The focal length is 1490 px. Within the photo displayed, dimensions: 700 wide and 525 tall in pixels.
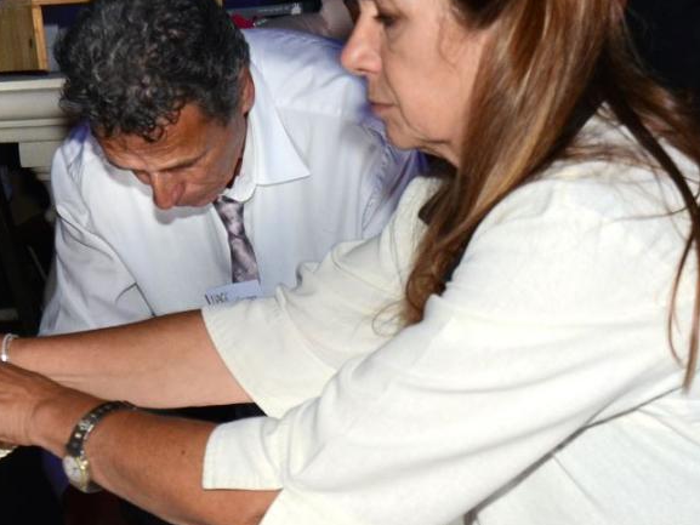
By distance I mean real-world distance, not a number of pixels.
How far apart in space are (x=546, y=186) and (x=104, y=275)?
1353mm

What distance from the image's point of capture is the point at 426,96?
1168 mm

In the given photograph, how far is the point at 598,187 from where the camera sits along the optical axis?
1081 millimetres

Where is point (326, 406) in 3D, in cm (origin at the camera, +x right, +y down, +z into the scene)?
(-2, 11, 114)

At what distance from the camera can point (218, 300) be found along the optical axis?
218cm

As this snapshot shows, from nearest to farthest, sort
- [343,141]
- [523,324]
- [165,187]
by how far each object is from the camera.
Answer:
1. [523,324]
2. [165,187]
3. [343,141]

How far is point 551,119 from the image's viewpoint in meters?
1.13

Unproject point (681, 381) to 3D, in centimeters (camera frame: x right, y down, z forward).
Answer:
(25, 9, 111)

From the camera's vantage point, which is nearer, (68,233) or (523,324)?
(523,324)

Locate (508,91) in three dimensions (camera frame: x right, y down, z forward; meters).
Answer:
(0.12, -0.13, 1.13)

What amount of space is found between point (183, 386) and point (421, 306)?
1.39ft

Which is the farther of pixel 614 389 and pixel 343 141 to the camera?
pixel 343 141

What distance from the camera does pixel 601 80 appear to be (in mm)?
1164

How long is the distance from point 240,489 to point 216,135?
87 cm

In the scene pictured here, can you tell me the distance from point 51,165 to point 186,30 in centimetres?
70

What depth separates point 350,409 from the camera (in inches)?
44.1

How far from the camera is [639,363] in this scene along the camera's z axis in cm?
108

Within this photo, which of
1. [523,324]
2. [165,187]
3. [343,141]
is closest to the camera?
[523,324]

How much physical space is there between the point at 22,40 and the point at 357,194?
88 cm

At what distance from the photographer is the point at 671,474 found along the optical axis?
1155 mm

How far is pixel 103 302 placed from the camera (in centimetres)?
234

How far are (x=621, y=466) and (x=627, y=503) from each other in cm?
3
